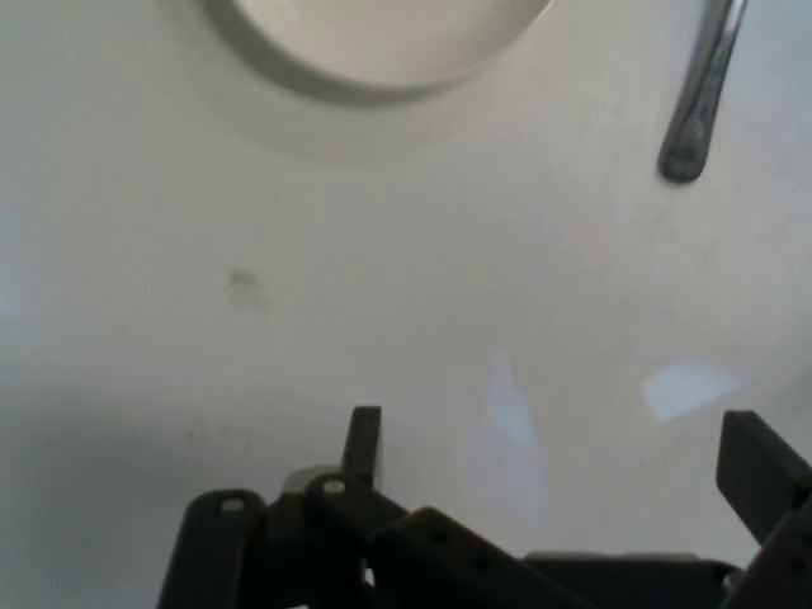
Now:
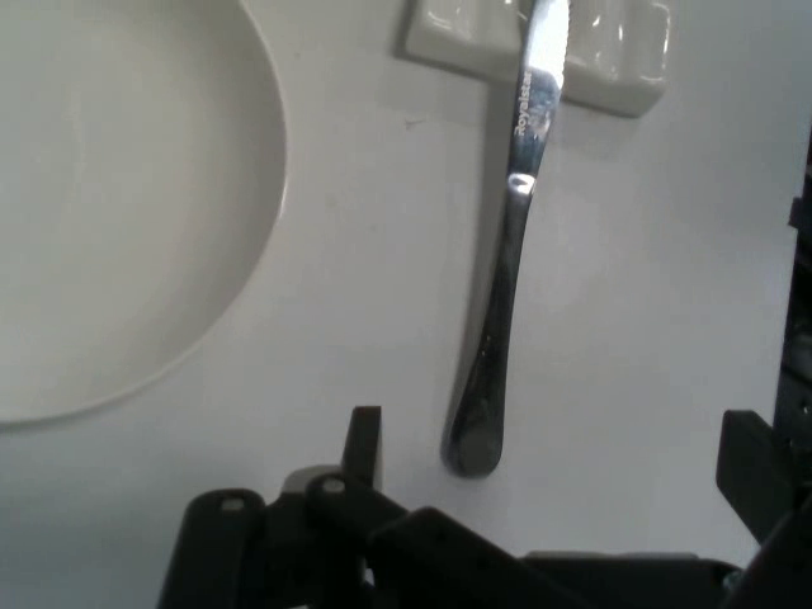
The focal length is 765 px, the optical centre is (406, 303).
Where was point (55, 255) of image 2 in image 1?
out of view
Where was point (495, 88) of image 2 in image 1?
out of view
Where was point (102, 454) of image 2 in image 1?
[405, 136]
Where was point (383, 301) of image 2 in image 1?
[613, 47]
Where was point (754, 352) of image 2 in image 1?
out of view
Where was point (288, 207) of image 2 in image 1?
out of view
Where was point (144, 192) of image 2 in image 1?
out of view
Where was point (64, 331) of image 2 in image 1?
[393, 39]
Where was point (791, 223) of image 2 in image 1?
out of view
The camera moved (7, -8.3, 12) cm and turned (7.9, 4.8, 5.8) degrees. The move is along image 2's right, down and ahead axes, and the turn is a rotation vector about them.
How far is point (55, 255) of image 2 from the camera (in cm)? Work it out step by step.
In image 1: out of view, so can't triangulate
Depth by eye ≈ 27.6 cm
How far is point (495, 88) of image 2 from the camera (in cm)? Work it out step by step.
In image 1: out of view, so can't triangulate
Depth by eye ≈ 31.6 cm
